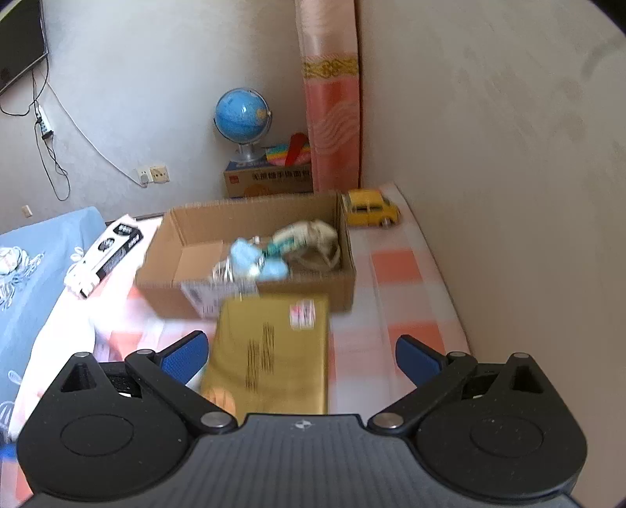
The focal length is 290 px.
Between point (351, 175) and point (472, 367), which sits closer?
point (472, 367)

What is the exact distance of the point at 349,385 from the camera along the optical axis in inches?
9.74

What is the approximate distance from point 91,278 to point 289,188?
794 millimetres

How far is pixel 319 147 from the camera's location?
76.4 cm

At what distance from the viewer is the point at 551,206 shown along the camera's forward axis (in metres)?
0.137

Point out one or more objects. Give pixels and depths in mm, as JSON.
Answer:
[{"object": "printed box", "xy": [269, 181], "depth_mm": 1024}, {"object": "curtain", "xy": [331, 97], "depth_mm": 669}, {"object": "yellow toy car", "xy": [372, 207], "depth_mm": 389}, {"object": "blue globe", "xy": [241, 116], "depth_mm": 892}]

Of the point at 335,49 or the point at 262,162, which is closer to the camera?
the point at 335,49

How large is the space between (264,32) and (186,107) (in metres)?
0.448

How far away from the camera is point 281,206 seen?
357 mm

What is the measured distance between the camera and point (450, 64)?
0.739 feet

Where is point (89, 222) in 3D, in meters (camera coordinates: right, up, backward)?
(-0.674, 0.145, -0.731)

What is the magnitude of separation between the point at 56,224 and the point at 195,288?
0.835 metres

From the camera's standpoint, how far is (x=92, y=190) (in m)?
1.240

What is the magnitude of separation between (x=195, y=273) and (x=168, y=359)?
28.0 centimetres

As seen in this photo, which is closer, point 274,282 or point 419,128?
point 274,282

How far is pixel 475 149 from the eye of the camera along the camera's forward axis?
224 mm

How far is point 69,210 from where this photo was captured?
51.51 inches

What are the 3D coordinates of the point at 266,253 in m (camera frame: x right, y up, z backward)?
(-0.040, 0.016, -0.308)
